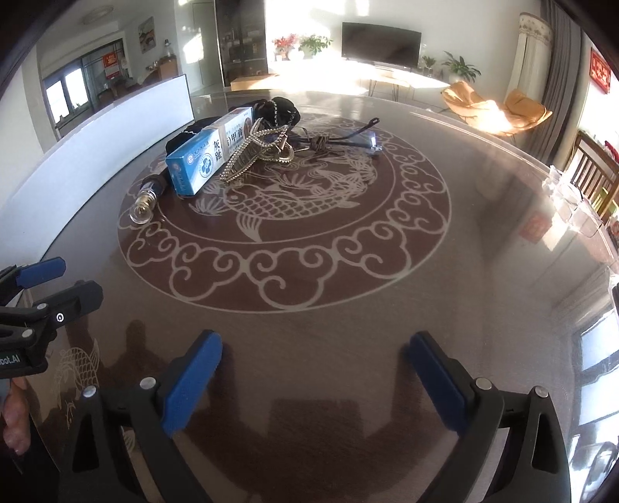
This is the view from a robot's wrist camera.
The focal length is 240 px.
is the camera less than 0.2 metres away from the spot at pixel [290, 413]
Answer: yes
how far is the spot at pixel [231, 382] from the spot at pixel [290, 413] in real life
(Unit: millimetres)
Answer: about 33 millimetres
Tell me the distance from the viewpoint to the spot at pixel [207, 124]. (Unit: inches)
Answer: about 8.6 inches
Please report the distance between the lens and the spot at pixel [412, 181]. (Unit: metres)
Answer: about 0.204 metres
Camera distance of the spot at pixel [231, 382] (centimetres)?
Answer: about 10.4 centimetres
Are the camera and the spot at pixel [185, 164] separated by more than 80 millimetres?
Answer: yes
